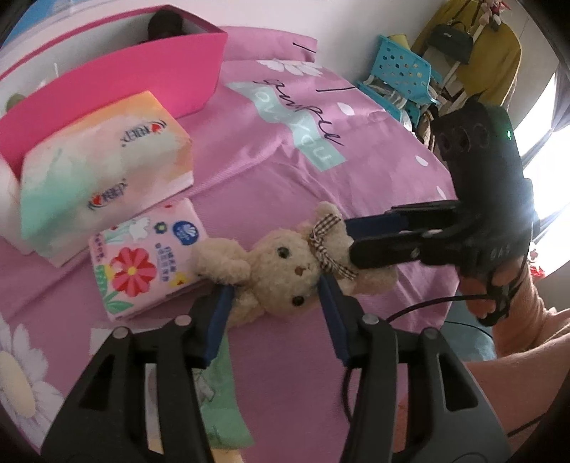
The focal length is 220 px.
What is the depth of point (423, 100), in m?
0.54
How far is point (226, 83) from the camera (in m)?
0.25
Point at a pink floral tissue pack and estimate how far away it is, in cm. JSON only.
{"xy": [139, 258], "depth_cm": 10.1}
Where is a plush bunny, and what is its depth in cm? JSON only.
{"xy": [276, 277], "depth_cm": 11.0}
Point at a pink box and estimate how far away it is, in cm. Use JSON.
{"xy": [179, 69], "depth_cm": 14.1}
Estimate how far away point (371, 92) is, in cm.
64.3
